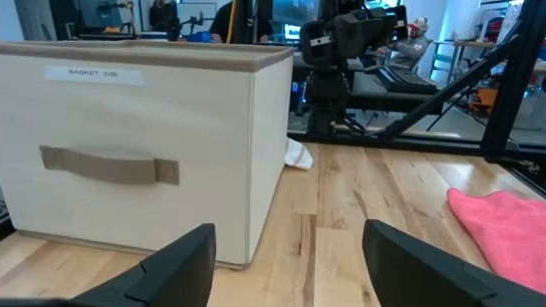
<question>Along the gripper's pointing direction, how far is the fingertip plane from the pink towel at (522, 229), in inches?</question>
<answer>10.3 inches.</answer>
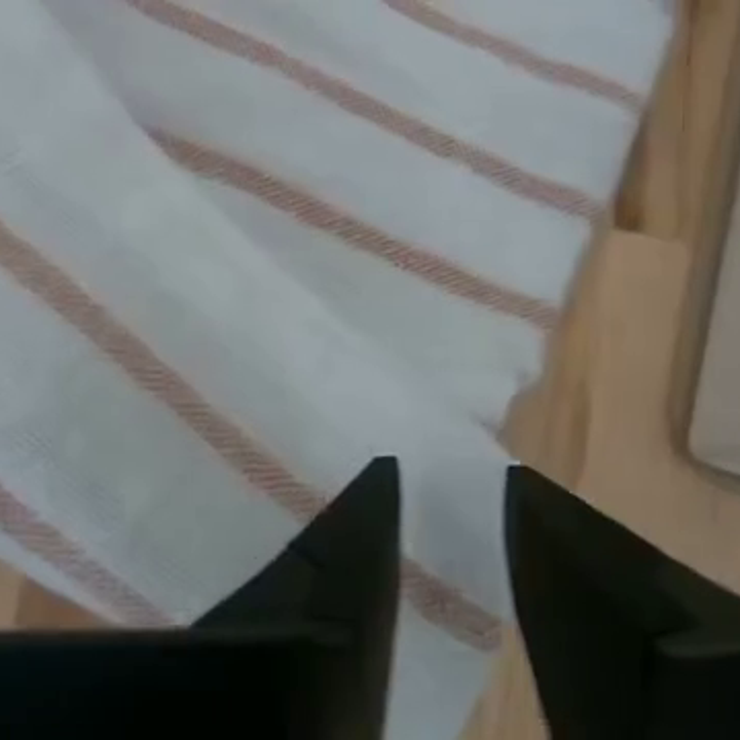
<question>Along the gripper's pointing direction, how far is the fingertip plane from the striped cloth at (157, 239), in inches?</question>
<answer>2.3 inches.</answer>
